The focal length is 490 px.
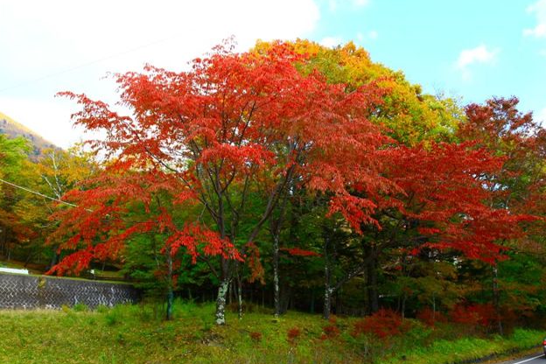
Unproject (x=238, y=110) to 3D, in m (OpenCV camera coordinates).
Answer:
(-1.11, -2.31, 16.24)

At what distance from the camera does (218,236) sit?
15.8 m

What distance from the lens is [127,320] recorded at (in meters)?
19.8

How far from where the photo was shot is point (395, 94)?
2340 cm

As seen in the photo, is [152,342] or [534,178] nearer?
[152,342]

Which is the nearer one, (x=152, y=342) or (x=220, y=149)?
(x=220, y=149)

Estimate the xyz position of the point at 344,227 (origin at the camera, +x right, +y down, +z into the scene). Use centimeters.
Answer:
(338, 217, 2272)

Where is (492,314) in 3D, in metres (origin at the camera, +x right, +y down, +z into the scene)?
(13.18, 7.94, 28.14)

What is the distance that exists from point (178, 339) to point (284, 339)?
404 centimetres

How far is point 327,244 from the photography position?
23.6 meters

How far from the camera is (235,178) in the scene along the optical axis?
19433 millimetres

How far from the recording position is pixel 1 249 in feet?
168

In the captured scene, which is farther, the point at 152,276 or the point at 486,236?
the point at 152,276

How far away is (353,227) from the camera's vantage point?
1907 cm

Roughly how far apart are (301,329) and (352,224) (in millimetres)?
5046

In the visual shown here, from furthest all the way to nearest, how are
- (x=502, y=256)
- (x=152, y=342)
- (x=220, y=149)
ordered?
(x=502, y=256) → (x=152, y=342) → (x=220, y=149)

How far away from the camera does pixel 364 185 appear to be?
59.4ft

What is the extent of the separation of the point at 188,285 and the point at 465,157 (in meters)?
16.7

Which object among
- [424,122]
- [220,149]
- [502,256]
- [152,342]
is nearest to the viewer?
[220,149]

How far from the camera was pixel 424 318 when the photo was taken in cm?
2464

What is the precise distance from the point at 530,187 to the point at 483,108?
17.5 feet

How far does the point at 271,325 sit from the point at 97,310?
8945 mm

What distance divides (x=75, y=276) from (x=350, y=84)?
29814 mm
